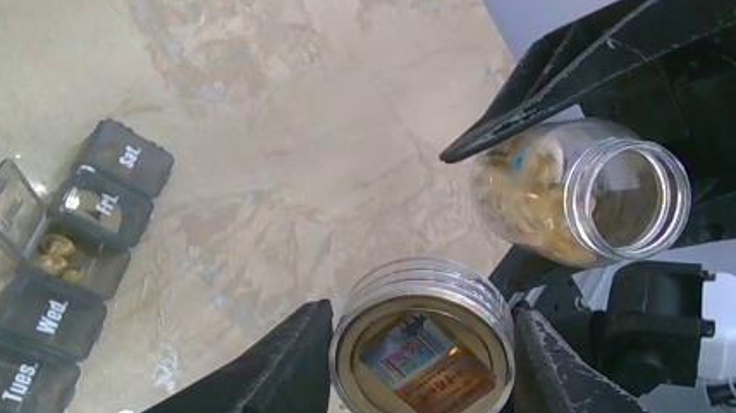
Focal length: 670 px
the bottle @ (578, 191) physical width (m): 0.05
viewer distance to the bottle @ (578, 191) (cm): 20
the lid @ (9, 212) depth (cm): 26
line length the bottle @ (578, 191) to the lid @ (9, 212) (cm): 22
